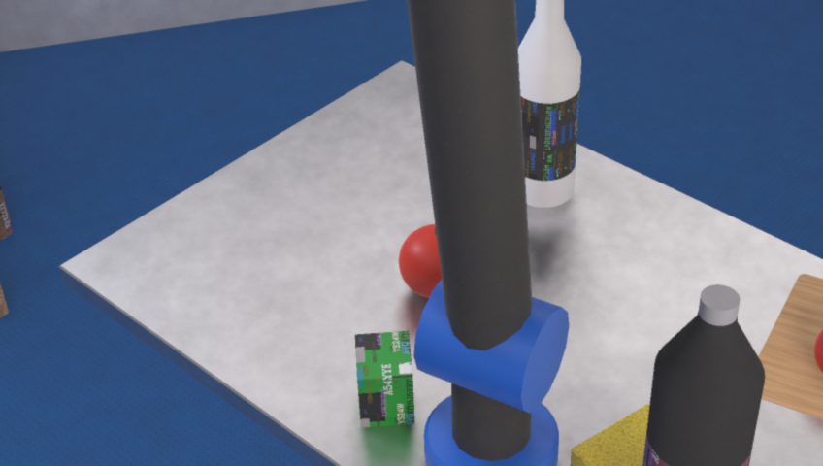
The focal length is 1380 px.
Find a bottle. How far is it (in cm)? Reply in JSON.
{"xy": [706, 389], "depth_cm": 107.5}
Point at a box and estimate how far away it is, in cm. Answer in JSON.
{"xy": [384, 379], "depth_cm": 134.5}
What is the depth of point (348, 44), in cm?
367.8
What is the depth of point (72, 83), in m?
3.57
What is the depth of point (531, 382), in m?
1.22
